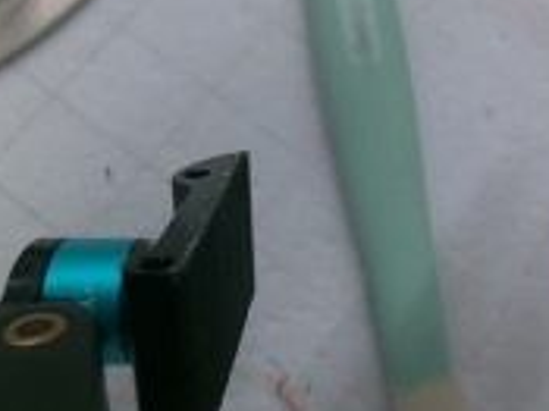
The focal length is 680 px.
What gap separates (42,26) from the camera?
0.457 feet

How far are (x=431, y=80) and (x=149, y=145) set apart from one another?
2.28 inches

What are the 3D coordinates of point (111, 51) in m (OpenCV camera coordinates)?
(-0.032, -0.031, 0.139)

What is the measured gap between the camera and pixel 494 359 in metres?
0.121

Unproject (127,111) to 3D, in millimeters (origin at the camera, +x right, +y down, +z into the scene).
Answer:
(-28, -18, 136)

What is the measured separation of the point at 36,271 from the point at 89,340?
0.049ft

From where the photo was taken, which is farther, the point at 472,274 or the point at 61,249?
the point at 472,274

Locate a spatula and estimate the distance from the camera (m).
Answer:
[359, 4], 0.137 m

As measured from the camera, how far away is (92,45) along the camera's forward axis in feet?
0.458

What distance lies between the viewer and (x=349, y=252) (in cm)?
12.7

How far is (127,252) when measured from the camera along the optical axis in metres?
0.075

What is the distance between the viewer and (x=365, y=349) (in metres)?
0.122

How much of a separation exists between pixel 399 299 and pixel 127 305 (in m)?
0.064

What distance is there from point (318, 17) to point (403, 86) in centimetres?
2.3

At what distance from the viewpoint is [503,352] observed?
0.121 metres

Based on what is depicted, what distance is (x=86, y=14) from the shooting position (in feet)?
0.465

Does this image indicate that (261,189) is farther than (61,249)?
Yes
